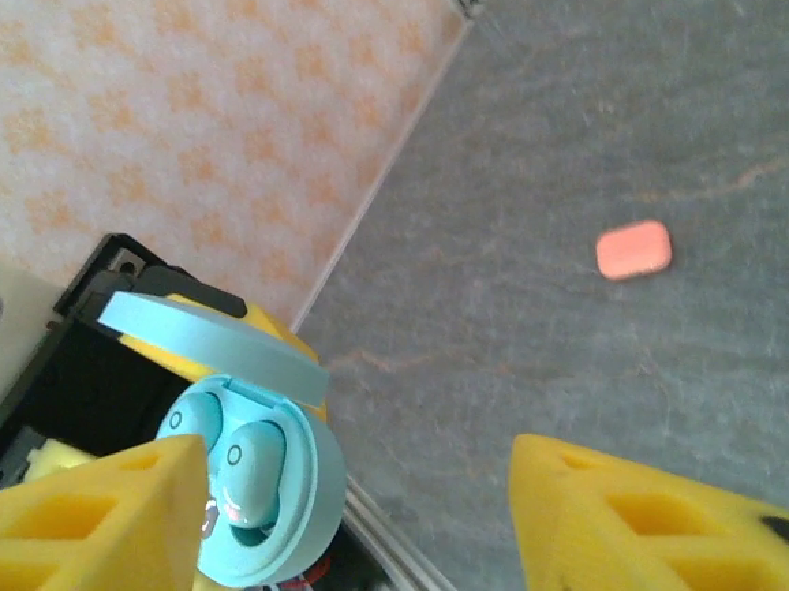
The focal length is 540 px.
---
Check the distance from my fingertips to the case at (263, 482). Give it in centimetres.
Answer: 2.9
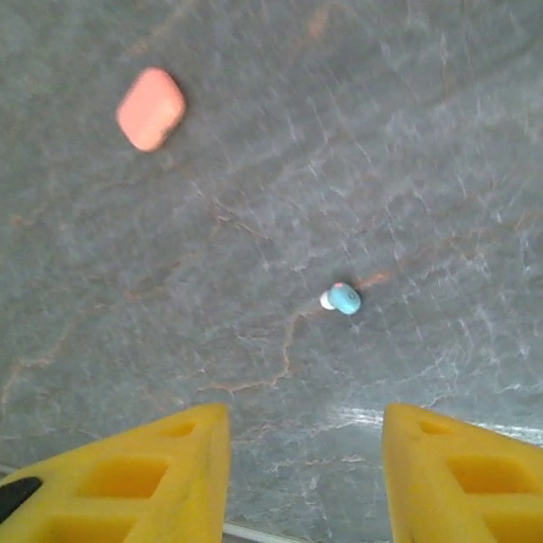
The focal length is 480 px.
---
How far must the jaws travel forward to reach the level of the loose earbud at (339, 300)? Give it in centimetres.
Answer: 18.8
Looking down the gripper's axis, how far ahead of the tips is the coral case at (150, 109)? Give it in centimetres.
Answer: 30.1
